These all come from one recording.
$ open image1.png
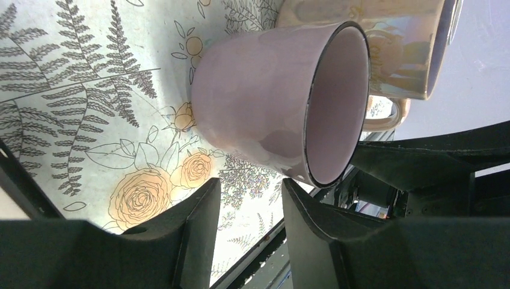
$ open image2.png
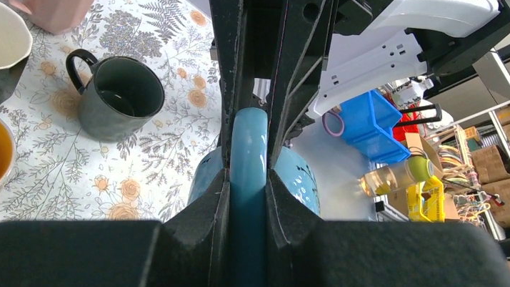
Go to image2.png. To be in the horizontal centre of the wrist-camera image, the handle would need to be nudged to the right.
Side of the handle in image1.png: right.
